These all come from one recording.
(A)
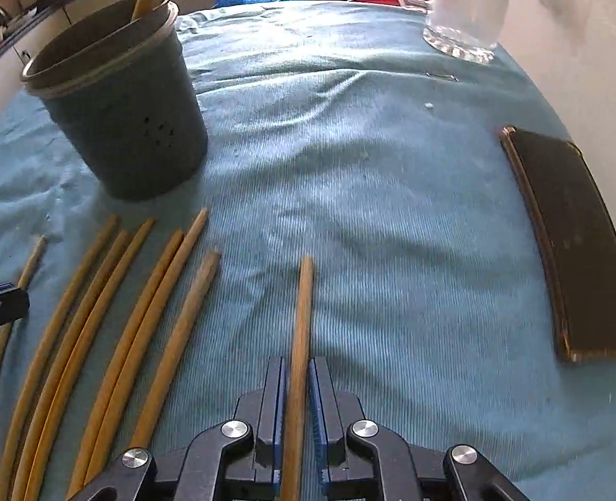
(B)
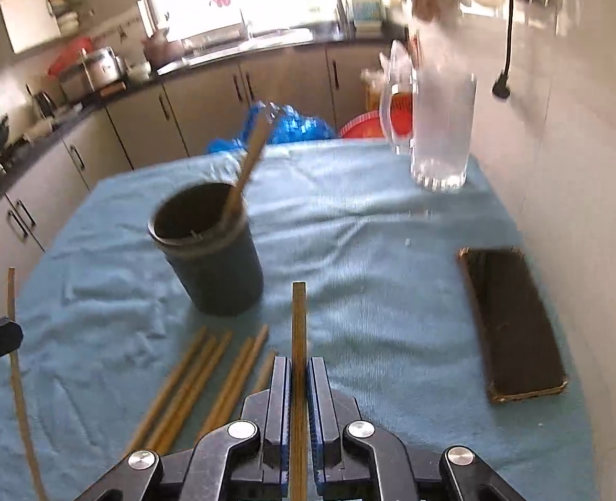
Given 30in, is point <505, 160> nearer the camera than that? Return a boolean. true
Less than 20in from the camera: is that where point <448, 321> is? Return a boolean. true
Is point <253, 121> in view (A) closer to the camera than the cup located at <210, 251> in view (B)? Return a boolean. true
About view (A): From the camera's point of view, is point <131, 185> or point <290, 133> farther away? point <290, 133>
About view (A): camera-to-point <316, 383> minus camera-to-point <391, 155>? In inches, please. -3in
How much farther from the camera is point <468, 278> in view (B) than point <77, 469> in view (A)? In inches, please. 7in
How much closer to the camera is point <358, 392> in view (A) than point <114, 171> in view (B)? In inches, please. 50in
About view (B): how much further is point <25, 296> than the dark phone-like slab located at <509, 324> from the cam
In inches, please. 4in
